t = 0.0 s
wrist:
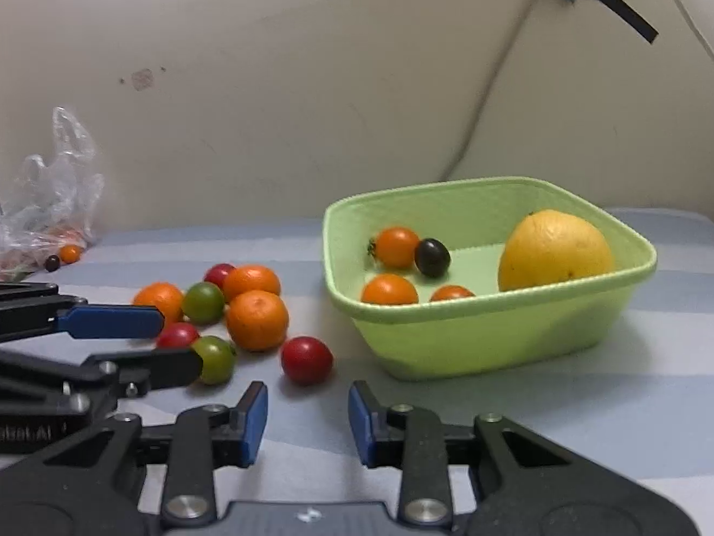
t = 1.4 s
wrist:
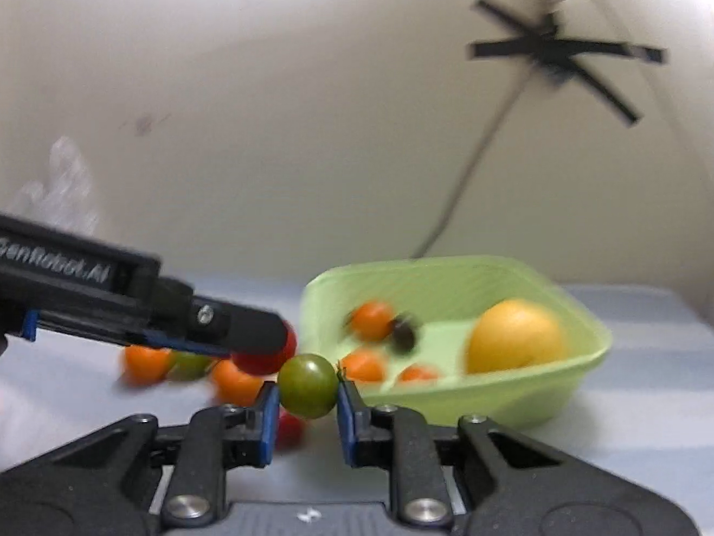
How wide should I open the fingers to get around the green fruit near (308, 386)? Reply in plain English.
The green fruit near (308, 386) is roughly 2.0 centimeters across.
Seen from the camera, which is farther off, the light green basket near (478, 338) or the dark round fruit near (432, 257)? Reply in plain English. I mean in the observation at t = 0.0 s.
Of the two, the light green basket near (478, 338) and the dark round fruit near (432, 257), the farther is the dark round fruit.
